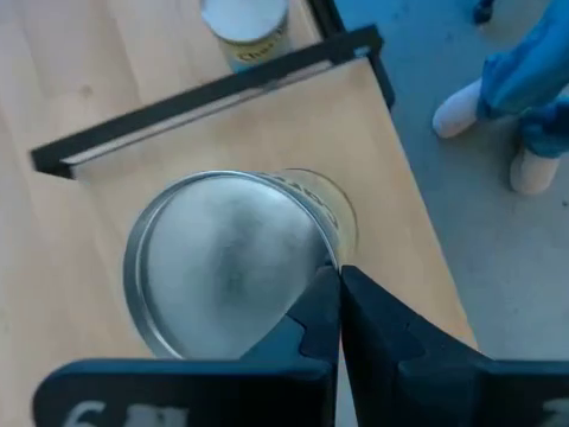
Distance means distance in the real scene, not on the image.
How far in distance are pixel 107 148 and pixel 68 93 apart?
220 millimetres

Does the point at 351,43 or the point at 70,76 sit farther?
the point at 70,76

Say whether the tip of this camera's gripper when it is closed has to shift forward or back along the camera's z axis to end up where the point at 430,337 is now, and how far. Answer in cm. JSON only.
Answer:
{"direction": "back", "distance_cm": 4.5}

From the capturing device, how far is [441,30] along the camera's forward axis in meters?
1.21

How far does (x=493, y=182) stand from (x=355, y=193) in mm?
1129

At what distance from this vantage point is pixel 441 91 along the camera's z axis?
1.20 m

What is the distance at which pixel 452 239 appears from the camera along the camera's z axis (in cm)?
117.4

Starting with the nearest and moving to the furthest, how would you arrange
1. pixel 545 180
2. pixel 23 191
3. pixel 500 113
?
1. pixel 23 191
2. pixel 500 113
3. pixel 545 180

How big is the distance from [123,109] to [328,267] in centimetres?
36.8

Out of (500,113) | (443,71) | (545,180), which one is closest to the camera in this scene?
(500,113)

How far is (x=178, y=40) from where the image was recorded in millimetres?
403

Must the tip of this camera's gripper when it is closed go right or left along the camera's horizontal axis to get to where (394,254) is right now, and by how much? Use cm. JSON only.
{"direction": "right", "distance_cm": 5.2}

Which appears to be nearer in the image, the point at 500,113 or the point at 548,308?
the point at 500,113

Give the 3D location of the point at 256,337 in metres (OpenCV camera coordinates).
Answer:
(-0.009, 0.039, 0.120)

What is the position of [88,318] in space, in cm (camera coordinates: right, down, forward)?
(-19.8, 10.6, 39.1)

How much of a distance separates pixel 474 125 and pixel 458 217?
300 mm

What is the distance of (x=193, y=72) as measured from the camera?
1.313 ft

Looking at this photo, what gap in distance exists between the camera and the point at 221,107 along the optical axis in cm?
23.6

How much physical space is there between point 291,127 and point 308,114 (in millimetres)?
14

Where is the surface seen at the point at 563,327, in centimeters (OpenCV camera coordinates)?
(86.4, 35.4, 113.7)

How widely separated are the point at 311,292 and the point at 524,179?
126.2cm

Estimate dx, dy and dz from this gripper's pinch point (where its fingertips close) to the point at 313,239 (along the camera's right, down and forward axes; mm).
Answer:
(-5, -12, 11)

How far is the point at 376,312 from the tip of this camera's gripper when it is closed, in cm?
3.5

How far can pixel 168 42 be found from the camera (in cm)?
40.4

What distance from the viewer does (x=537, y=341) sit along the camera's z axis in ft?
3.74

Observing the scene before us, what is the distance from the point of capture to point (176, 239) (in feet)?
0.40

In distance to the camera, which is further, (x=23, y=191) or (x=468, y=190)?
(x=468, y=190)
